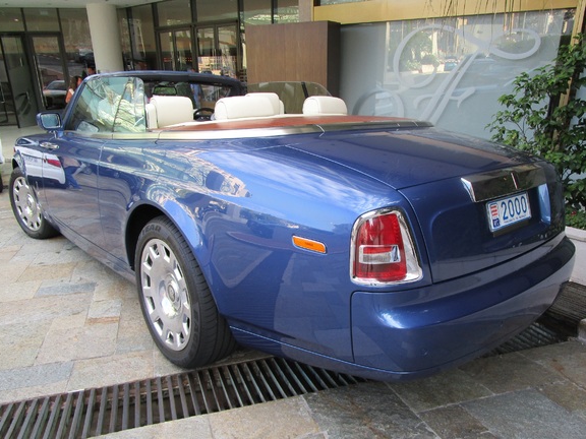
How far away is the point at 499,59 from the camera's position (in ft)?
20.3

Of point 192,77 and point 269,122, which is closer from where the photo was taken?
point 269,122

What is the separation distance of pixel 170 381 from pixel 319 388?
31.3 inches

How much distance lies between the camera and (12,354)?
8.62 ft

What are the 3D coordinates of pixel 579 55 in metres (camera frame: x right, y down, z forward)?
(2.50, -1.44, 3.83)

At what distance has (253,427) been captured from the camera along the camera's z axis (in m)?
1.96

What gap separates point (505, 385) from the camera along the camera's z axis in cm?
224

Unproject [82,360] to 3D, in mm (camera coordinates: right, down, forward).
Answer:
(-1203, 807, 2553)

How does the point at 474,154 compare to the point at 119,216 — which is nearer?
the point at 474,154

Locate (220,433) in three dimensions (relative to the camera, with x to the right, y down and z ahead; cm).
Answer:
(-32, 93, 193)

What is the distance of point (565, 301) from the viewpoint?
3143 mm

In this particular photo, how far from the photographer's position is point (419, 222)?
5.28 feet

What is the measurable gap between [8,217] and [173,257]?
4365 mm

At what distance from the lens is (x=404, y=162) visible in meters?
1.87

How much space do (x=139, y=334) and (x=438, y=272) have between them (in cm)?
201

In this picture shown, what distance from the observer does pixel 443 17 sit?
6.32 meters

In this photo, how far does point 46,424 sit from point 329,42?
6575 mm

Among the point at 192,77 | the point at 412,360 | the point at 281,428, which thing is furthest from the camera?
the point at 192,77

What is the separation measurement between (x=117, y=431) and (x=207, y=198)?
3.78ft

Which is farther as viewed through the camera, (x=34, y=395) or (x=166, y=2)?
(x=166, y=2)

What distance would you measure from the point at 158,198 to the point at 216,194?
18.9 inches

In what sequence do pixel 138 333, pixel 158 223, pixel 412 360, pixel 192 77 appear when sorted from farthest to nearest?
pixel 192 77 → pixel 138 333 → pixel 158 223 → pixel 412 360

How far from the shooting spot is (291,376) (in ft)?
7.99
